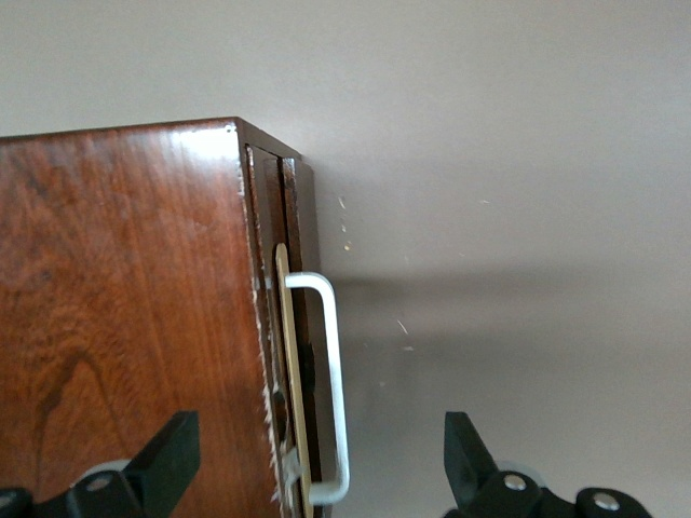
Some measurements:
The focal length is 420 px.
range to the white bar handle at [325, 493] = 29.0 cm
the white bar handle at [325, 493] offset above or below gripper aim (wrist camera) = 10.9 cm down
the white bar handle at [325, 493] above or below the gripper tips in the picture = below
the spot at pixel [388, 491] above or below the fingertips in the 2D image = below
